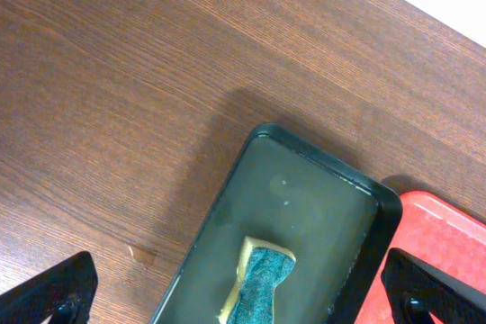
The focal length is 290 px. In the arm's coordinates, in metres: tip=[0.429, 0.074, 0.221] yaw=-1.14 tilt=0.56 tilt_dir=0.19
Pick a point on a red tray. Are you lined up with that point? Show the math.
Red tray: at (440, 234)
Spot straight below the gripper: (210, 212)
Error right in the picture ≈ 0.286 m
Error up in the picture ≈ -0.030 m
Picture right, in the arm's axes = (cos(yaw), sin(yaw)) = (cos(-1.14), sin(-1.14)) = (0.418, -0.909)
Picture up, in the arm's axes = (-sin(yaw), cos(yaw)) = (0.909, 0.418)
Move = error right · picture right + error up · picture up = 0.286 · (0.418, -0.909) + (-0.030) · (0.909, 0.418) = (0.092, -0.273) m
New position = tip + move = (0.429, 0.074) + (0.092, -0.273) = (0.521, -0.199) m
Length of the move = √(0.092² + (-0.273)²) = 0.288 m
Lined up (within 0.02 m)? 0.288 ≥ 0.02, so no
